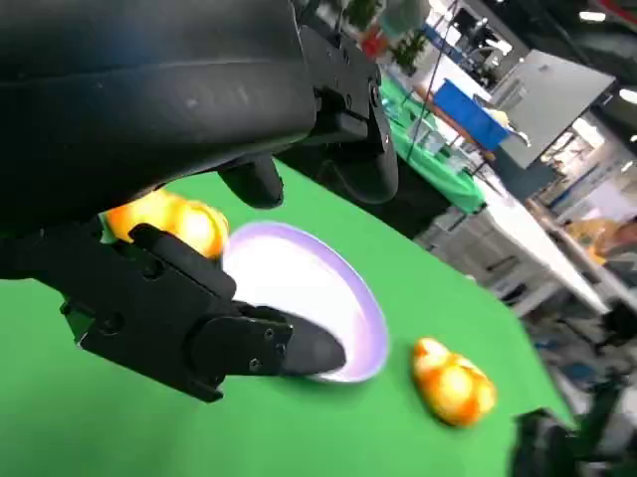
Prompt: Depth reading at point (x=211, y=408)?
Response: About 0.269 m.

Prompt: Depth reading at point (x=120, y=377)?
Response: About 0.247 m.

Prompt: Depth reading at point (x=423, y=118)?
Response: About 1.028 m.

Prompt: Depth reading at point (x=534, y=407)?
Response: About 0.567 m.

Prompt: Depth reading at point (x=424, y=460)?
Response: About 0.356 m.

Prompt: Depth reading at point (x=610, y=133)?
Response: About 4.673 m.

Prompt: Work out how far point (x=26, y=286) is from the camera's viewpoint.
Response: About 0.252 m.

